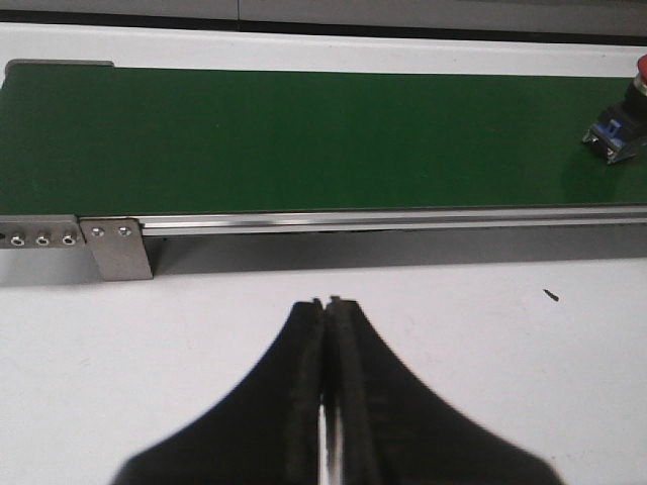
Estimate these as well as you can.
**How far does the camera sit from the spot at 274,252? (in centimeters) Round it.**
39

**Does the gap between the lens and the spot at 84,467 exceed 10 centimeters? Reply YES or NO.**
YES

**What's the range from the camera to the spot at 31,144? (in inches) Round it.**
13

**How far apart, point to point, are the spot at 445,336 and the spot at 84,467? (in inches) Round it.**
9

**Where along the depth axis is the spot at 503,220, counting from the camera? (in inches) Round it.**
14

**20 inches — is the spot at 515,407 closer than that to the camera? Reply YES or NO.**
YES

